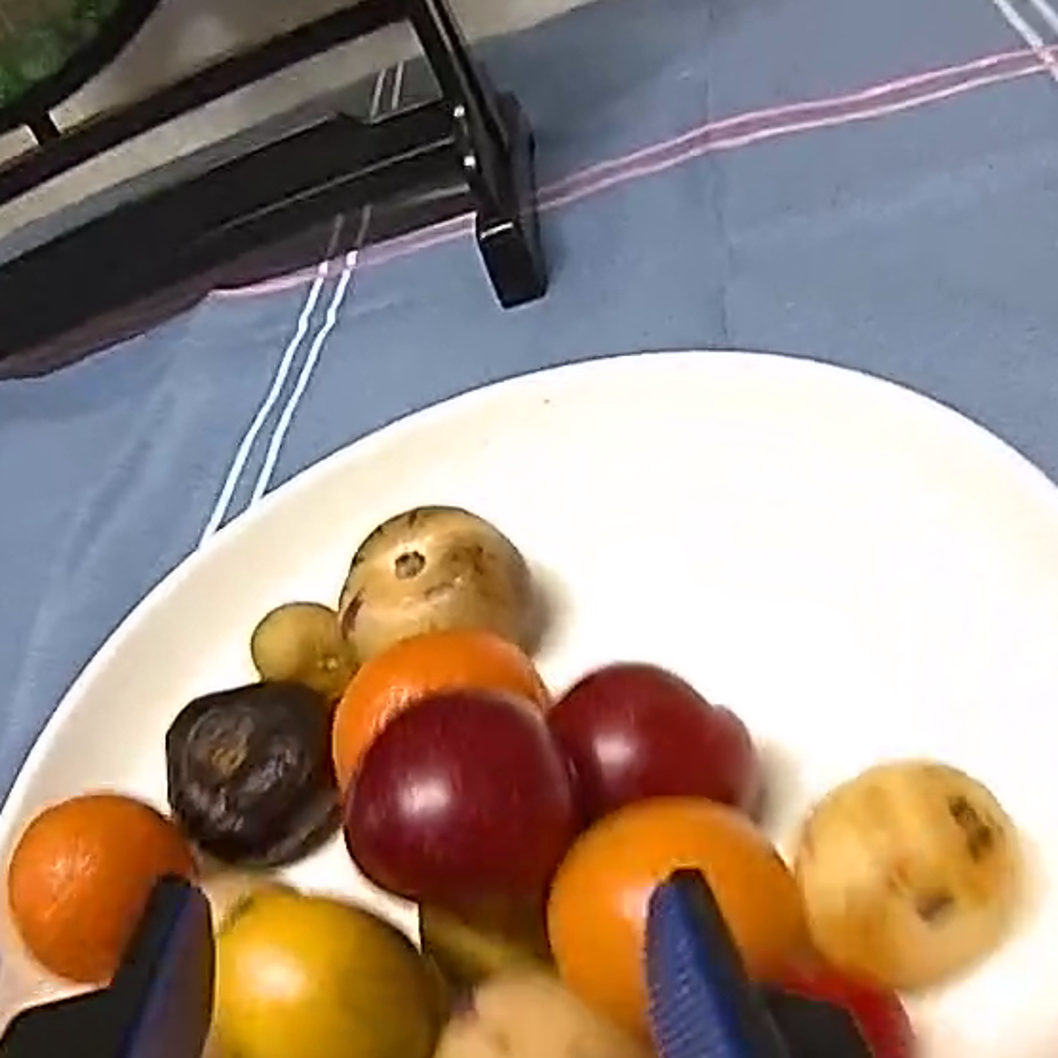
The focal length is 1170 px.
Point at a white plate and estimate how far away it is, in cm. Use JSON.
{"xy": [834, 554], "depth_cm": 24.7}
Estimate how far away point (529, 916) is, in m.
0.191
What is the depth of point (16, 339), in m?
0.519
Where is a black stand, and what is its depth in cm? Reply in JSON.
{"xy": [453, 151], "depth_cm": 44.3}
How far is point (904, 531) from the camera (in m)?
0.234
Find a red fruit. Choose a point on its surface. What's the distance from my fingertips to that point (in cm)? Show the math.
Where the fingertips would meet: at (443, 929), depth ≈ 12.9 cm
Red fruit: at (465, 794), depth ≈ 18.1 cm
Forward = object depth - fingertip depth = 18.1 - 12.9 = 5.2 cm
Right of the fingertips ≈ 0.4 cm
Down from the fingertips ≈ -0.7 cm
Distance = √(forward² + right² + down²) = √(5.2² + 0.4² + (-0.7)²) = 5.3 cm
